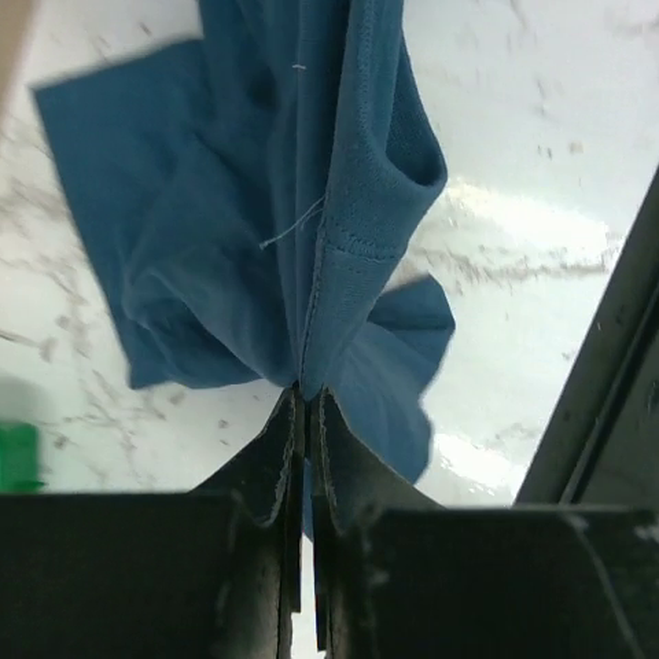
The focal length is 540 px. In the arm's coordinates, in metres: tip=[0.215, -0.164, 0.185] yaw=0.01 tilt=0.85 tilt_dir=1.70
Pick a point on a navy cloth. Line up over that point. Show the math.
Navy cloth: at (242, 136)
Going straight down, the gripper lands at: (352, 350)
Offset right in the picture ≈ -0.064 m
Offset up in the picture ≈ 0.128 m
Picture right, in the arm's axes = (cos(yaw), sin(yaw)) = (cos(0.01), sin(0.01)) = (1.000, 0.010)
Picture up, in the arm's axes = (-sin(yaw), cos(yaw)) = (-0.010, 1.000)
Move = offset right · picture right + offset up · picture up = -0.064 · (1.000, 0.010) + 0.128 · (-0.010, 1.000) = (-0.065, 0.127) m
New position = tip + move = (0.215, -0.164) + (-0.065, 0.127) = (0.150, -0.037) m
Distance to move = √((-0.065)² + 0.127²) = 0.143 m
Lined up before the move (within 0.02 m)? 0.143 ≥ 0.02, so no
